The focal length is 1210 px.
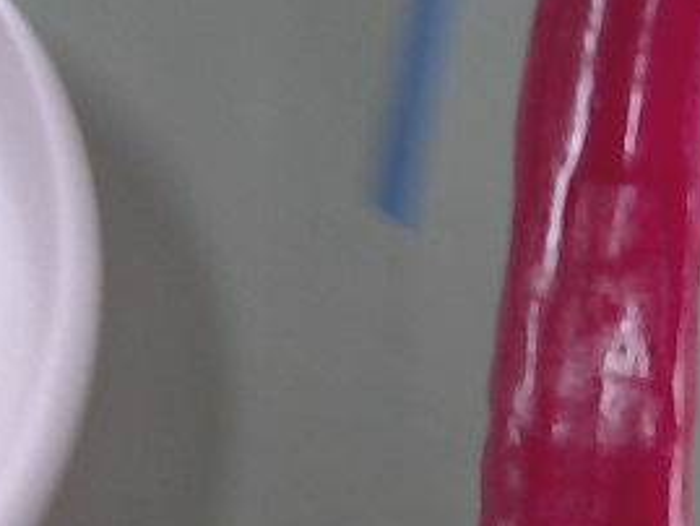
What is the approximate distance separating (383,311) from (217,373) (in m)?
0.042

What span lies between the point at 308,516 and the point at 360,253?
6.5cm

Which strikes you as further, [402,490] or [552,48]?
[402,490]

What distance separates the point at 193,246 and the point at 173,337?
0.024 metres

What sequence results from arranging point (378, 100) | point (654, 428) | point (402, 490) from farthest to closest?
point (378, 100)
point (402, 490)
point (654, 428)

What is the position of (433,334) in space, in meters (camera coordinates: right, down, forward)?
(0.020, 0.017, 0.288)

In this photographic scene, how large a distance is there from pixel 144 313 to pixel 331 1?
0.318 ft

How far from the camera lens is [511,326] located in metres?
0.145

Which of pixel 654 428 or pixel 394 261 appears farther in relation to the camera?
pixel 394 261

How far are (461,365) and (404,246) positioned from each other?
0.034 metres

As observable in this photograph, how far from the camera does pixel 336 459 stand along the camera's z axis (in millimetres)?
281

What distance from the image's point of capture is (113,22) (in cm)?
34.1

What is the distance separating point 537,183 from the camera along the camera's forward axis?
145 mm

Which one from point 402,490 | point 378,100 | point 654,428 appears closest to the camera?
point 654,428

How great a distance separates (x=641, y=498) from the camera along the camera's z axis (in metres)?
0.132

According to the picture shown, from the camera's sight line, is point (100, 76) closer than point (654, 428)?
No

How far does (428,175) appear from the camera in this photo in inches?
11.97

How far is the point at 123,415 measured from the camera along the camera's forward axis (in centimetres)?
29.4

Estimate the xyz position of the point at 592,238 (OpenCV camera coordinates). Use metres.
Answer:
(0.028, -0.003, 0.140)

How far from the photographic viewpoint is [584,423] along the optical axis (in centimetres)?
13.5

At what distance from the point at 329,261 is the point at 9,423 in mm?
84

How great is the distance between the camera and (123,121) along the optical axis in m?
0.326

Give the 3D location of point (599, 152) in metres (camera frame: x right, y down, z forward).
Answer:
(0.029, -0.013, 0.141)
